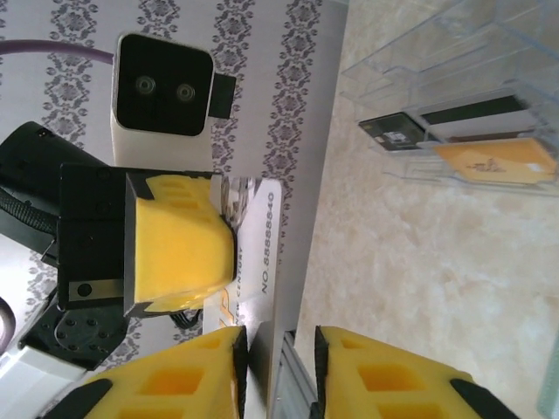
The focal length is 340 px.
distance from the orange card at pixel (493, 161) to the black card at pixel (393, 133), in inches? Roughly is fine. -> 4 inches
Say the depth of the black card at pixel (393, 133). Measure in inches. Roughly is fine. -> 13 inches
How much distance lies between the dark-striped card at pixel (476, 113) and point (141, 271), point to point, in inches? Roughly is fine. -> 9 inches
